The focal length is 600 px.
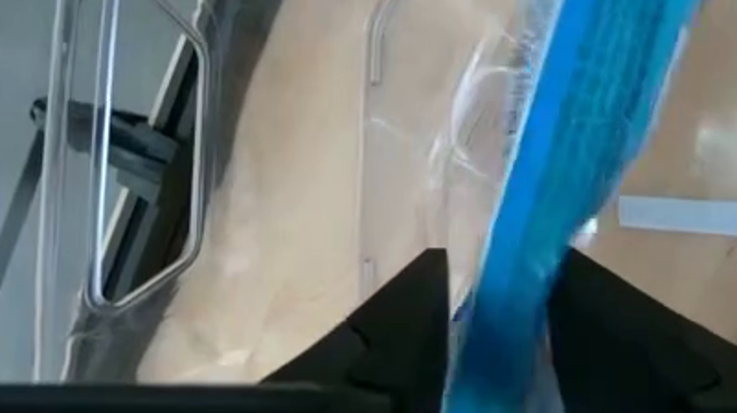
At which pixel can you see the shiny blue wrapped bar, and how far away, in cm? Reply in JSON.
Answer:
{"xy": [592, 129], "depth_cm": 9.3}

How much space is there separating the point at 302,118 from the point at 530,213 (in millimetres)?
145

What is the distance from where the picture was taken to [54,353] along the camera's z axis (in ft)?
0.911

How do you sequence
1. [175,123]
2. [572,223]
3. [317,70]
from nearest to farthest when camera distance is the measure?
[572,223], [317,70], [175,123]

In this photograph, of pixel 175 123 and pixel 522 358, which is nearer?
pixel 522 358

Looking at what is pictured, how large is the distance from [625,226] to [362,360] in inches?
4.96

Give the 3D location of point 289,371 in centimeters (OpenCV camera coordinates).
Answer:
(-0.8, 1.8, 6.7)

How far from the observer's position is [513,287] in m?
0.099

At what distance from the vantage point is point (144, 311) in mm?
261

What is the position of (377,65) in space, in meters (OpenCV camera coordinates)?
(0.004, -0.051, 0.211)

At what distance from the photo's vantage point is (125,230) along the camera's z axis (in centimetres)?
25.6

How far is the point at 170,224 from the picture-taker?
0.823ft

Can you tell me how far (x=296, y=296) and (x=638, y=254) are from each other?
12.3 cm

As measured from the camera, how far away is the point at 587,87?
0.092 metres

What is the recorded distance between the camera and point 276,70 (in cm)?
23.4

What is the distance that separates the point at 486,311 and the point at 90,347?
22.0 cm

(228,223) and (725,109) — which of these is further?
(228,223)

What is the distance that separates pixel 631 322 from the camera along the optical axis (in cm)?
7.1
